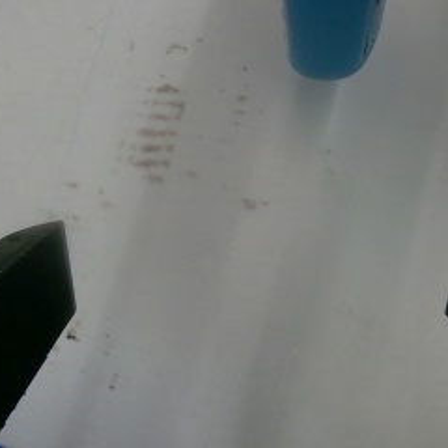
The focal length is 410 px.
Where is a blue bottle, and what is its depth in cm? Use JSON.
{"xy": [333, 25], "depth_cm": 19.0}
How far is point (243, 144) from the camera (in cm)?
27.1
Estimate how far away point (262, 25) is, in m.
0.29
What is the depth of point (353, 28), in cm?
19.2
